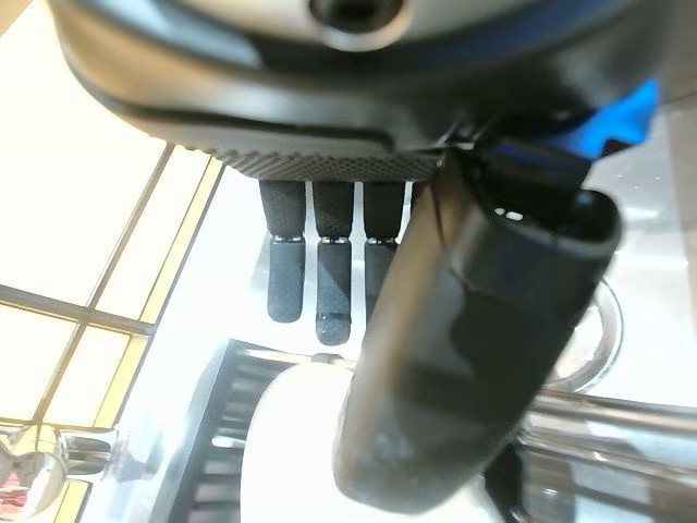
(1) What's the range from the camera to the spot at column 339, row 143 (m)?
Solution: 0.061 m
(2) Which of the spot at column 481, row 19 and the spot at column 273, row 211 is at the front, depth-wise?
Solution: the spot at column 481, row 19
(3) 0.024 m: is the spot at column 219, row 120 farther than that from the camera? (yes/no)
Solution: yes
